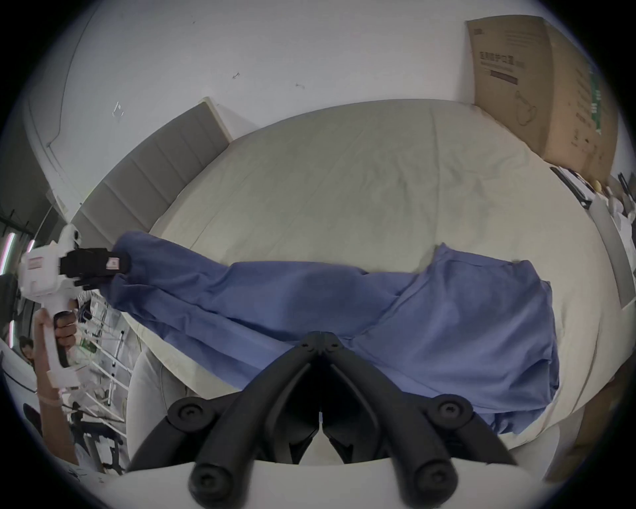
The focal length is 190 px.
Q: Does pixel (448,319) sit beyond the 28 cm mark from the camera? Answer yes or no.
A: No
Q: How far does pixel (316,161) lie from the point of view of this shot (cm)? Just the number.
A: 42.2
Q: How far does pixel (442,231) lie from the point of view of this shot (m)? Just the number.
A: 0.217
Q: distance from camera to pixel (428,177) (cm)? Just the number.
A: 28.2
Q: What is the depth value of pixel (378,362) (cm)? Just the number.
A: 14.7
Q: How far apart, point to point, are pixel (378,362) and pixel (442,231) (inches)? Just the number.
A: 7.3
